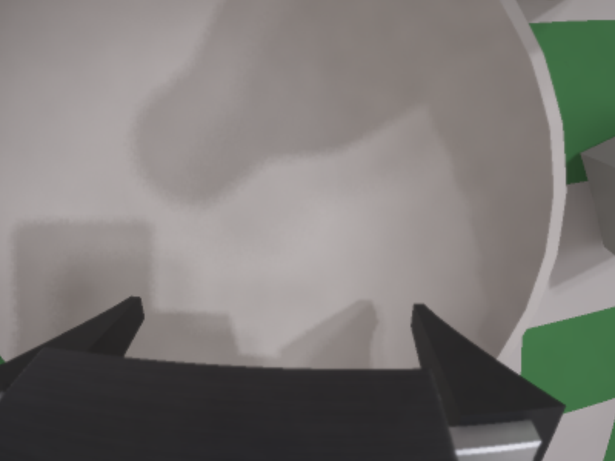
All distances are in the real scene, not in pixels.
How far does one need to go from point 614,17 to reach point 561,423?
157mm

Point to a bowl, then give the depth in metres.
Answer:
(246, 126), 0.117 metres

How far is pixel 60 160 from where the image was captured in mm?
119

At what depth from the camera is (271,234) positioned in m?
0.127

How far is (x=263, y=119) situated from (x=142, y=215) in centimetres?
4.8

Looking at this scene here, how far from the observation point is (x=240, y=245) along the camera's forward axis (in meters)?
0.129

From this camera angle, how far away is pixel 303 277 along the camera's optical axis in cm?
13.1

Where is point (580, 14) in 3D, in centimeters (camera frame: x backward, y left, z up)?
(-9.9, -7.8, 6.4)

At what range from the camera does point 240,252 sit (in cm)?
13.0

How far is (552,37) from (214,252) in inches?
4.70

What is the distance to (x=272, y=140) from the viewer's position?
0.385 ft

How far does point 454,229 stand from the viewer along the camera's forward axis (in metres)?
0.108

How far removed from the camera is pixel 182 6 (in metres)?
0.102

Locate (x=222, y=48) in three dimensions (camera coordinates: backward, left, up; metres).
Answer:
(-0.109, 0.023, 0.049)

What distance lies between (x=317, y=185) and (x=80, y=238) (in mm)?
78
